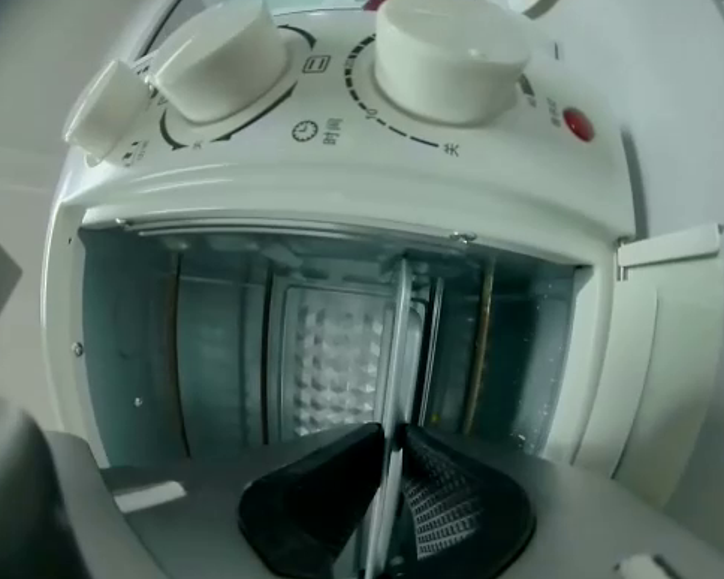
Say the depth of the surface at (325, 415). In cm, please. roughly 28cm
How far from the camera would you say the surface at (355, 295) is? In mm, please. roughly 287mm
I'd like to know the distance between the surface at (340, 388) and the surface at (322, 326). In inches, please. roughly 3in
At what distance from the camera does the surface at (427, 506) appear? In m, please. roughly 0.07m
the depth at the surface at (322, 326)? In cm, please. roughly 29cm
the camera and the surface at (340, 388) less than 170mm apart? no
